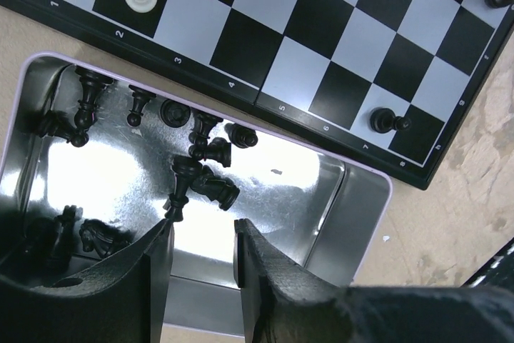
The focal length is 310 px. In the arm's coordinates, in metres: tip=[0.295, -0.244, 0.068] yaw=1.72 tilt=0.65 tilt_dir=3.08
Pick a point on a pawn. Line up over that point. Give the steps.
Pawn: at (133, 118)
Spot straight below the gripper: (198, 197)
Offset right in the image ≈ -0.036 m
Offset up in the image ≈ 0.051 m
Image right, in the arm's axes = (cos(yaw), sin(yaw)) = (cos(1.72), sin(1.72)) = (-0.149, 0.989)
Image up, in the arm's axes = (-sin(yaw), cos(yaw)) = (-0.989, -0.149)
Move = offset right · image right + offset up · image up = -0.036 · (-0.149, 0.989) + 0.051 · (-0.989, -0.149) = (-0.045, -0.043) m
New position = tip + move = (0.295, -0.244) + (-0.045, -0.043) = (0.250, -0.287) m
Length of the move = √((-0.045)² + (-0.043)²) = 0.062 m
Already lined up (within 0.02 m)? 0.062 ≥ 0.02, so no
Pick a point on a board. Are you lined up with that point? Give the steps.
Board: at (308, 62)
Spot straight below the gripper: (198, 197)
Offset right in the image ≈ 0.063 m
Offset up in the image ≈ 0.083 m
Image right, in the arm's axes = (cos(yaw), sin(yaw)) = (cos(1.72), sin(1.72)) = (-0.149, 0.989)
Image up, in the arm's axes = (-sin(yaw), cos(yaw)) = (-0.989, -0.149)
Move = offset right · image right + offset up · image up = 0.063 · (-0.149, 0.989) + 0.083 · (-0.989, -0.149) = (-0.091, 0.050) m
New position = tip + move = (0.295, -0.244) + (-0.091, 0.050) = (0.204, -0.194) m
Length of the move = √((-0.091)² + 0.050²) = 0.104 m
Lined up (within 0.02 m)? 0.104 ≥ 0.02, so no
